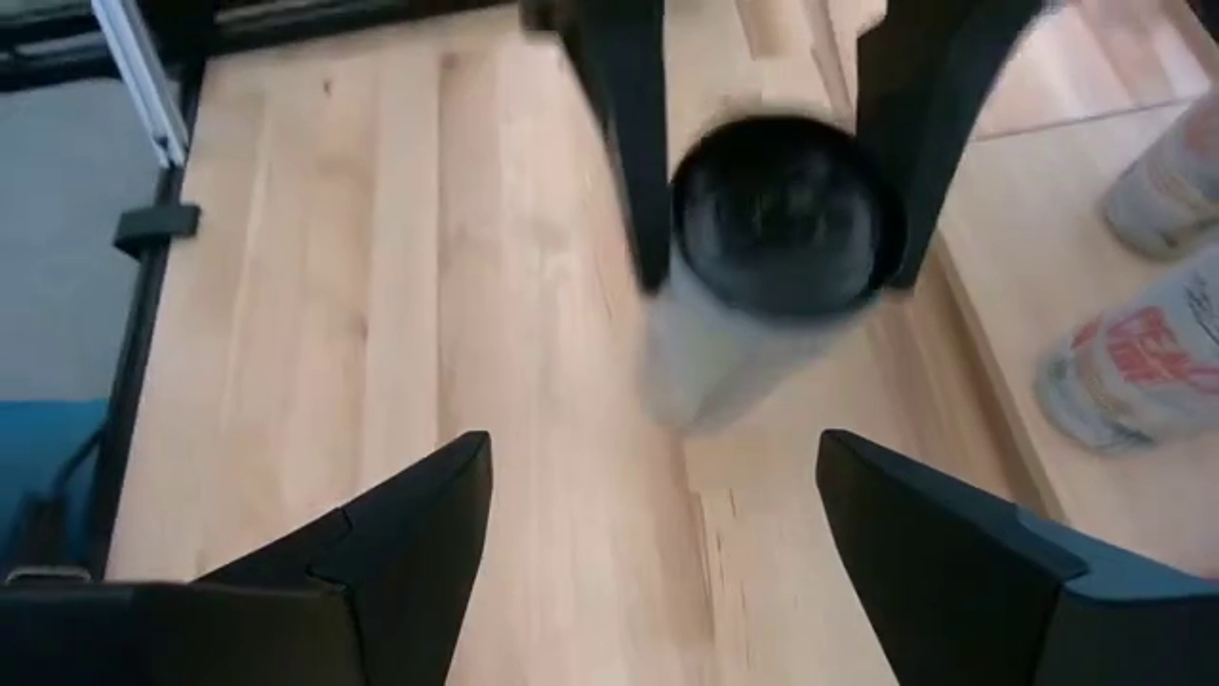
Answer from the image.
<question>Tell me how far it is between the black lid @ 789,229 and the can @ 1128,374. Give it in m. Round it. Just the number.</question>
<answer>0.18</answer>
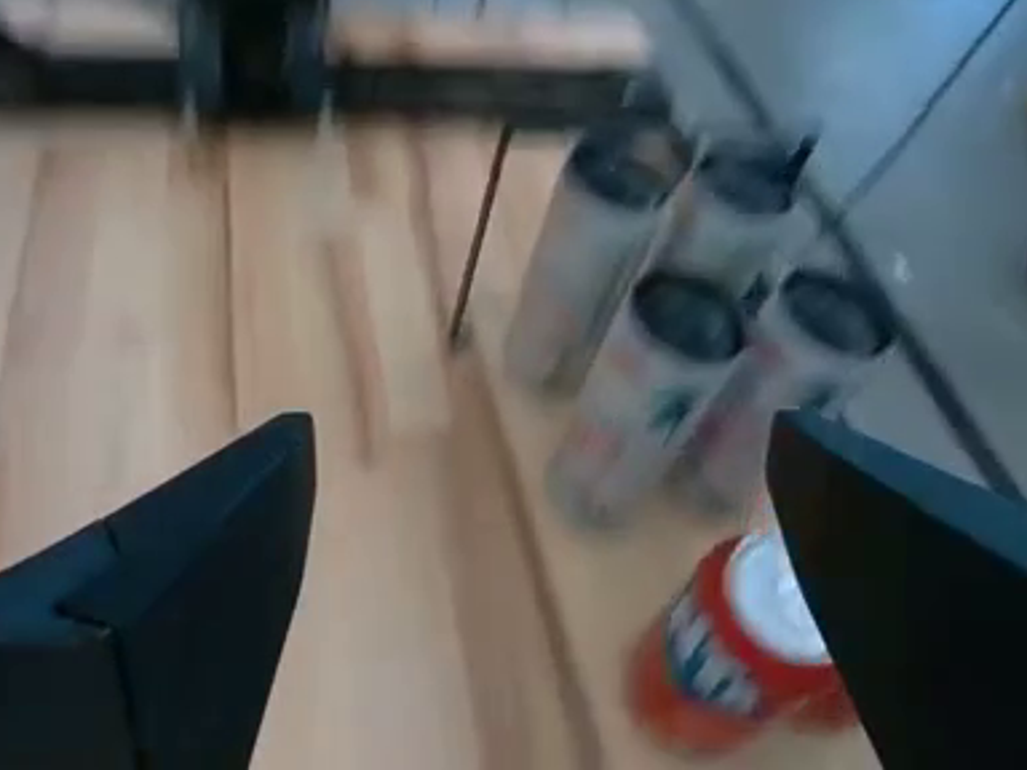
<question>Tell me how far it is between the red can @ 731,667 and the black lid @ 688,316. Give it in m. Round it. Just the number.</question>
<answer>0.14</answer>
